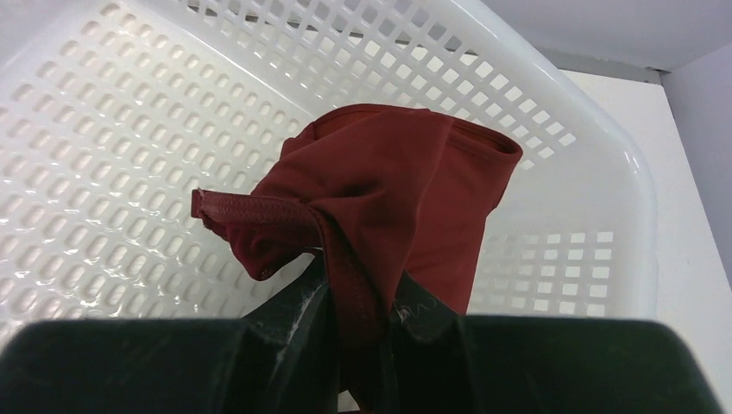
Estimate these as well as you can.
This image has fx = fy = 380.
Prompt: How far into the scene is the dark red bra near (x=388, y=181), counting from the camera? No need to be exact.
Response: 11 cm.

Prompt: How far back is point (x=564, y=219) relative to point (x=370, y=327), as seen by the camera? No need to be exact.
Response: 12 cm.

Prompt: Which of point (x=598, y=124) or point (x=264, y=82) is the shorter distance from the camera?
Response: Point (x=598, y=124).

Prompt: Need to know the nearer one: point (x=368, y=321) or point (x=450, y=92).
Response: Point (x=368, y=321).

Prompt: Camera distance of the white basket near (x=129, y=129)? No need to be exact.
Response: 19 cm.

